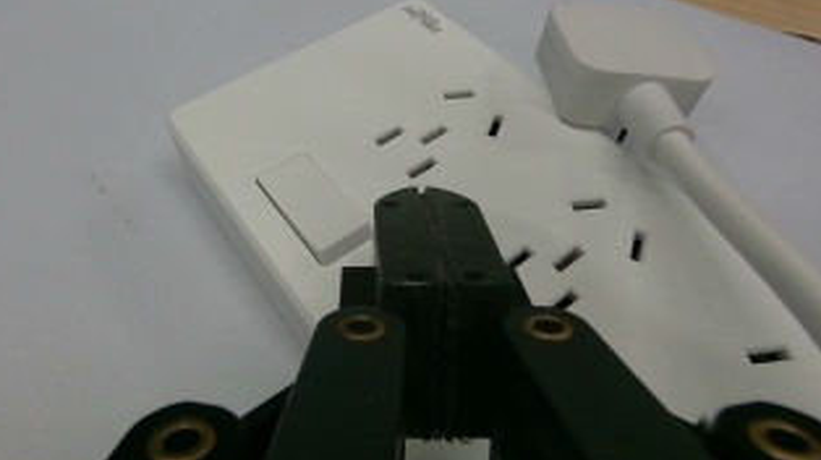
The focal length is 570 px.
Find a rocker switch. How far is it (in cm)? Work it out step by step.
Location: (312, 205)
Edges: (291, 224), (338, 187)
Span in the image = sqrt((338 - 291)**2 + (224 - 187)**2) = 60 px
True span ~ 1.4 cm
Depth = focal length * true span / span in the image = 570 * 1.4 / 60 = 13.3 cm
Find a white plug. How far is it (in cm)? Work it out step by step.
Location: (620, 56)
Edges: (539, 58), (710, 82)
Span in the image = sqrt((710 - 539)**2 + (82 - 58)**2) = 173 px
True span ~ 4.0 cm
Depth = focal length * true span / span in the image = 570 * 4.0 / 173 = 13.2 cm
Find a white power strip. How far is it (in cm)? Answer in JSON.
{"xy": [500, 165], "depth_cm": 13.4}
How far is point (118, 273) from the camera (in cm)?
14.7
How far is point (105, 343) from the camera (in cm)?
13.6
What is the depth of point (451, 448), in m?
0.084
